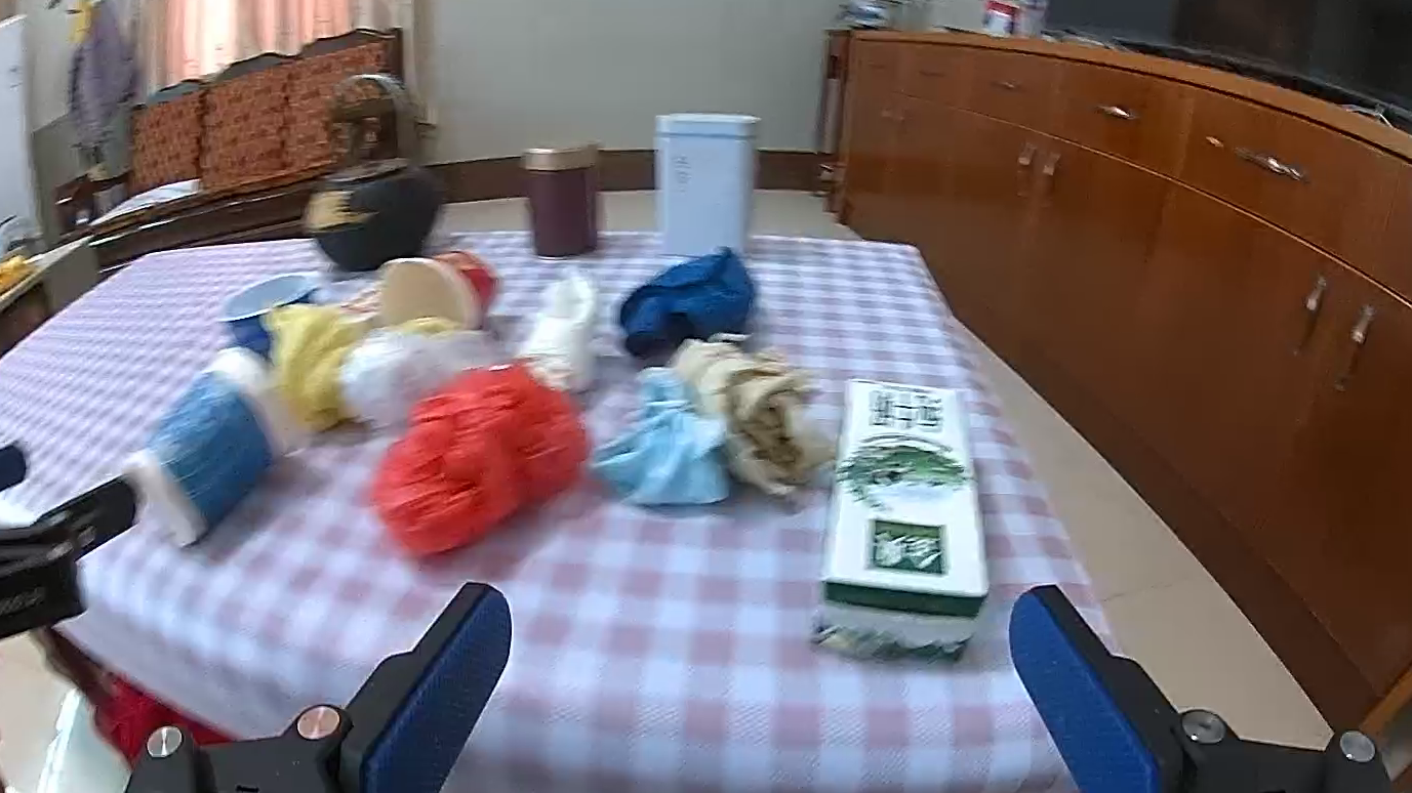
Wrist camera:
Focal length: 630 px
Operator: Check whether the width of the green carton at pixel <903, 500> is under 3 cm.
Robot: No.
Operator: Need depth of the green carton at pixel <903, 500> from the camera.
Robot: 0.217 m.
